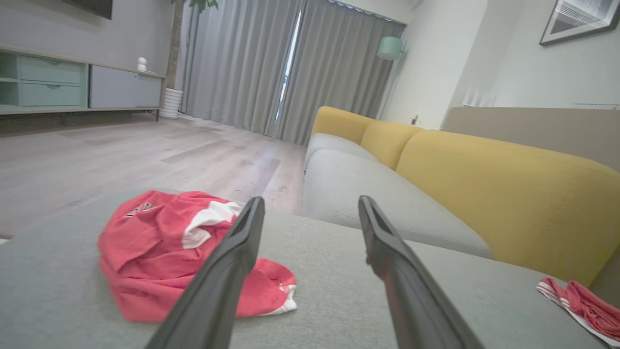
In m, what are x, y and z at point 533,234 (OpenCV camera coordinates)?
(0.661, 0.148, 0.675)

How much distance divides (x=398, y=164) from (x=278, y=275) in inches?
63.27

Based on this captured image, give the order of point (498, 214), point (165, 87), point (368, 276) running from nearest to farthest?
point (368, 276), point (498, 214), point (165, 87)

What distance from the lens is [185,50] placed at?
3.23 m

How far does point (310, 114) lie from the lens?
3.60 m

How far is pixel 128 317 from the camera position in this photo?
195 mm

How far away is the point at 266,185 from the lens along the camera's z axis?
1648 mm

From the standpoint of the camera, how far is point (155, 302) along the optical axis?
203 millimetres

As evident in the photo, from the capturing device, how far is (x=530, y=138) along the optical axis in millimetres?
1084

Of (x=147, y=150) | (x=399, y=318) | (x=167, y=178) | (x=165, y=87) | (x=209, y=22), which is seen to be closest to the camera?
(x=399, y=318)

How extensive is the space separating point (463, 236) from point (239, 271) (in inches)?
32.35

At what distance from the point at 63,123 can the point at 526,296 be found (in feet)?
8.85

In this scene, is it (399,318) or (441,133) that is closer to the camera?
(399,318)

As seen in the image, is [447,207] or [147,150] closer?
[447,207]

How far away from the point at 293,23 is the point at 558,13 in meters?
2.87

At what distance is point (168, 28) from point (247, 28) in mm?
1004

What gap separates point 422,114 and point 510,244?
5.687 ft

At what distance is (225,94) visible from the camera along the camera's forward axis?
351.7cm

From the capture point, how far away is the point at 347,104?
3570mm

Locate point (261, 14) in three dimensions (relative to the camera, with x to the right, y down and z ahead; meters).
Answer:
(-0.671, -2.354, 3.216)

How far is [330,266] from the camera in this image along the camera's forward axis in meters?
0.34

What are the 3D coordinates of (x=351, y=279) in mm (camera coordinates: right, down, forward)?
(56, 128, 317)
